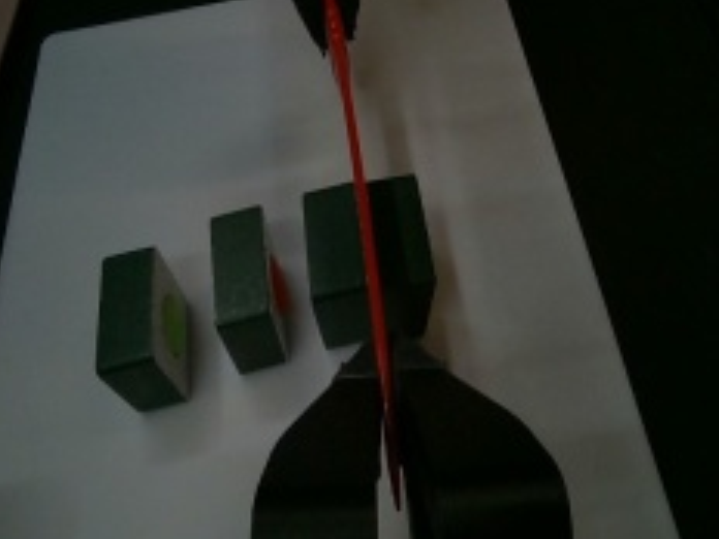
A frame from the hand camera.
| lens-to-large block at (144, 317) distance | 15.4 centimeters. |
| the large block at (144, 317) grasp width | 3.1 centimeters. |
